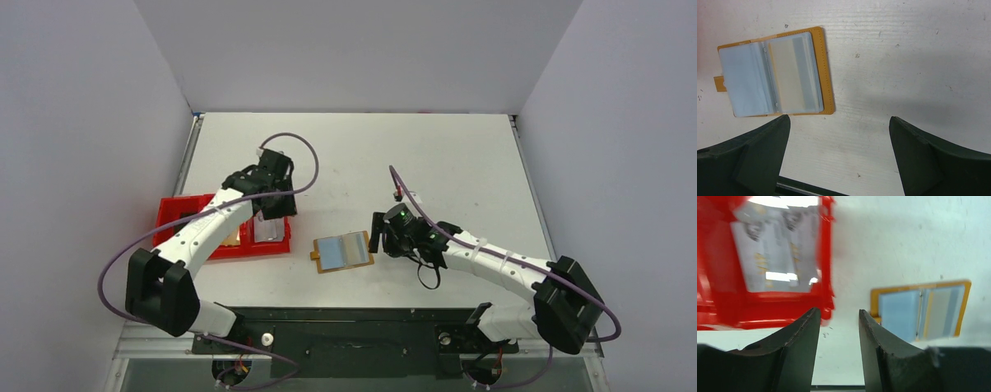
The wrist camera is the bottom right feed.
The sideways correction needed to align the end effector with the red tray at [826, 271] is 0.014 metres to the left.
For the fingers to line up with the silvery card at [776, 250], the hand should shift 0.078 metres to the left.
The approach depth from the fingertips to the red tray at [826, 271] is about 0.051 metres.
